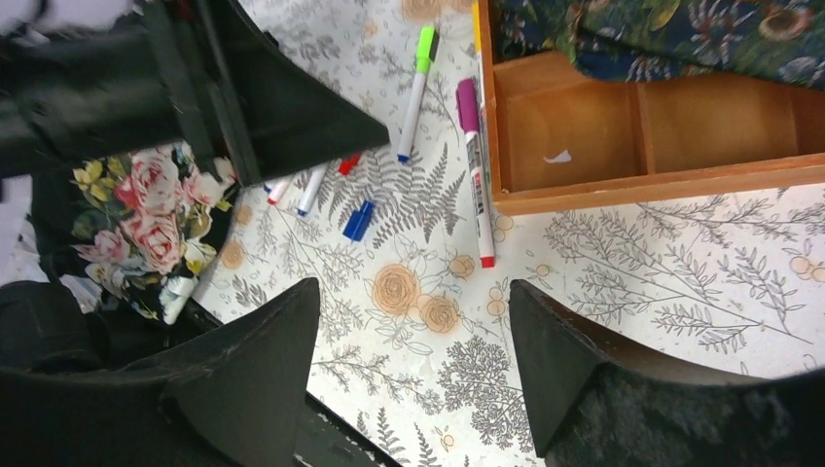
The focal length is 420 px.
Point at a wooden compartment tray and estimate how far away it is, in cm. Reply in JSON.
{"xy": [720, 131], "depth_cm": 25.5}
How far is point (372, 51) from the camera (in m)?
0.362
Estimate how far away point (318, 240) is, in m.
0.364
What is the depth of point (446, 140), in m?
0.327
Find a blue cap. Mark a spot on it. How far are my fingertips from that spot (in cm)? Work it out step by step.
Where the fingertips would meet: pixel (413, 287), depth ≈ 14.9 cm
Blue cap: pixel (359, 219), depth ≈ 33.7 cm
Forward = object depth - fingertip depth = 33.7 - 14.9 = 18.8 cm
Right of the fingertips ≈ -4.4 cm
Down from the fingertips ≈ -3.3 cm
Distance = sqrt(forward^2 + right^2 + down^2) = sqrt(18.8^2 + (-4.4)^2 + (-3.3)^2) = 19.6 cm
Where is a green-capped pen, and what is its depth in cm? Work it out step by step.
Pixel: (428, 43)
Edges: (404, 161), (431, 27)
Span in the image = sqrt((431 - 404)^2 + (161 - 27)^2) = 137 px
Actual span ≈ 10.7 cm
Depth = focal length * actual span / span in the image = 420 * 10.7 / 137 = 32.8 cm
